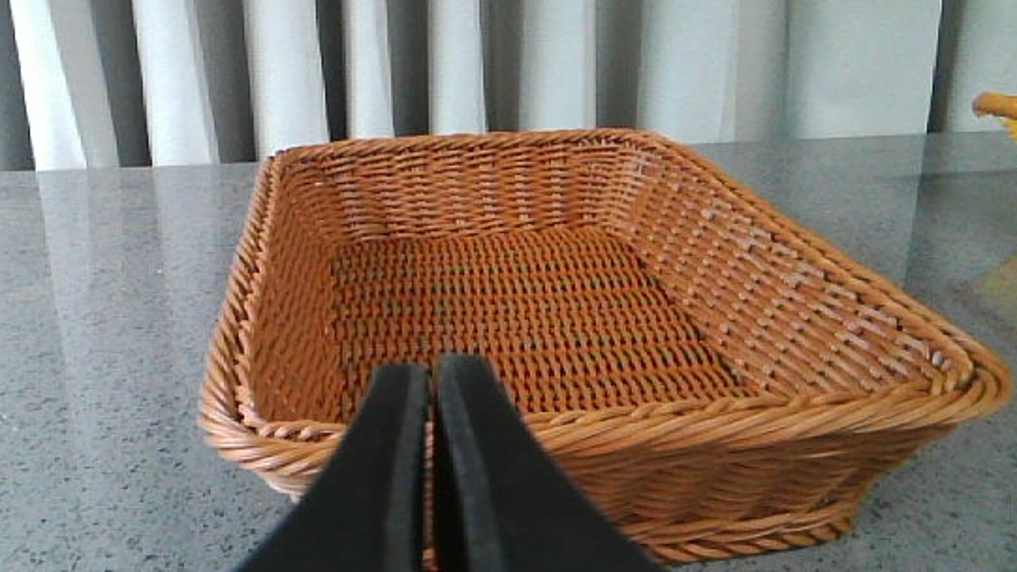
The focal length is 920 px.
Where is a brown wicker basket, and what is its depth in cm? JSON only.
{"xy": [593, 431], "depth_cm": 24.4}
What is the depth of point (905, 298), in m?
0.325
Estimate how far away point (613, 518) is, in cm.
28.0
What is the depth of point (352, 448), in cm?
9.1
